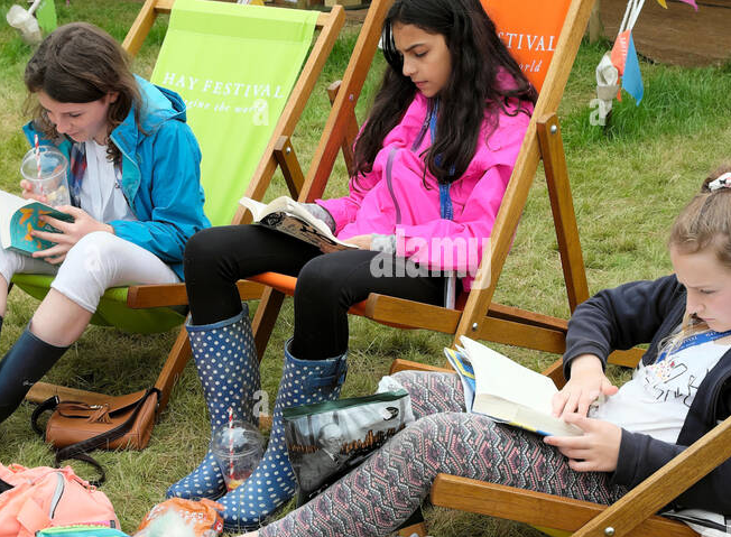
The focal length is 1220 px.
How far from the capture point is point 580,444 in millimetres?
2335

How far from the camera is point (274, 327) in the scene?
12.9 feet

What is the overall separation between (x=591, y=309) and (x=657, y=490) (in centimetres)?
58

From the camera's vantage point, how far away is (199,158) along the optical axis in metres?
3.58

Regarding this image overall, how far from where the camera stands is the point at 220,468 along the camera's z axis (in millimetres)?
3067

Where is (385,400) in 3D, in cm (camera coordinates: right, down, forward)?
(4, 27, 250)

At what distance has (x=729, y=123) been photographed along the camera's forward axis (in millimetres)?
5632

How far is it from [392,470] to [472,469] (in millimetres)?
155

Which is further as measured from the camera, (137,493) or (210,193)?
(210,193)

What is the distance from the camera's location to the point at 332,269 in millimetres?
2975

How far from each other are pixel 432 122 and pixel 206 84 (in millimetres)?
1080

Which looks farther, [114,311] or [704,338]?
[114,311]

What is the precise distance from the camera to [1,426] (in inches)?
137

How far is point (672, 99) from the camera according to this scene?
19.3ft

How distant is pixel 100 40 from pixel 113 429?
1061 mm

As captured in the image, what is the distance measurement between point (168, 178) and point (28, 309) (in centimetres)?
103

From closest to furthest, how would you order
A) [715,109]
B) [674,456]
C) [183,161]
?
1. [674,456]
2. [183,161]
3. [715,109]

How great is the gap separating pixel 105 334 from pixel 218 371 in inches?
42.9

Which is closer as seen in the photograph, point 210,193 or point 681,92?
point 210,193

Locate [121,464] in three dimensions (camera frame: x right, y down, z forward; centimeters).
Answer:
(-65, 52, 326)

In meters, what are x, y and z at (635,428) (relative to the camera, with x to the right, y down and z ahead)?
(0.56, 0.33, 2.50)

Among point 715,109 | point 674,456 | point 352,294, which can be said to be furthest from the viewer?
point 715,109

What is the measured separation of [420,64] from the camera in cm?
329
